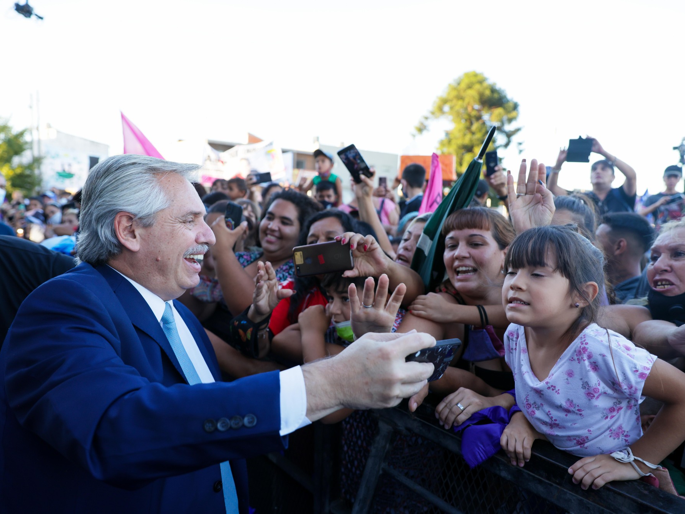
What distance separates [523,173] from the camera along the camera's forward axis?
2.70 meters

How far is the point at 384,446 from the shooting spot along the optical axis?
2055mm

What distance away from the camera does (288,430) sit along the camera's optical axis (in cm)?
116

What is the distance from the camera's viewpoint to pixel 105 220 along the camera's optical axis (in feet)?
5.59

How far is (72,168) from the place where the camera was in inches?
1584

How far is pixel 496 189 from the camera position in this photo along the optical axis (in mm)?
4153

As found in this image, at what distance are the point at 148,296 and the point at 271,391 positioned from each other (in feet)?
2.67

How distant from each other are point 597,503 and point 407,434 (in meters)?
0.75

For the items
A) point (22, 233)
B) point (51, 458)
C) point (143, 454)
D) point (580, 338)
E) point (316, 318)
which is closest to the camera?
point (143, 454)

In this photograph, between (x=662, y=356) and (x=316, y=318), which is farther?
(x=316, y=318)

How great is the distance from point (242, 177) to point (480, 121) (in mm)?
22783

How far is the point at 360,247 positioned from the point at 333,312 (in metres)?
0.40

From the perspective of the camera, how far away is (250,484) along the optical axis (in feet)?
10.5

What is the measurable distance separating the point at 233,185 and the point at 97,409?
22.6 ft

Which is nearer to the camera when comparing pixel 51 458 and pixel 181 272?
pixel 51 458

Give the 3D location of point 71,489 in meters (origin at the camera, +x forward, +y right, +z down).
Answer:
(1.39, -0.77, 0.66)

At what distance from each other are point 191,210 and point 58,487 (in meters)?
0.97

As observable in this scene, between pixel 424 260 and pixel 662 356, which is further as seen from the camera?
pixel 424 260

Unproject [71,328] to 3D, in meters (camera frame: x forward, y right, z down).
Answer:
(1.34, -0.75, 0.20)

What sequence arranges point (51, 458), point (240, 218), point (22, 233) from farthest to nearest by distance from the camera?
point (22, 233) > point (240, 218) > point (51, 458)

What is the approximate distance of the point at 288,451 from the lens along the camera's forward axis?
9.19ft

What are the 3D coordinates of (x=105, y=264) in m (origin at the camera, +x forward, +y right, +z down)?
(1.76, -0.86, 0.03)

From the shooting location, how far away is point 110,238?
1698 millimetres
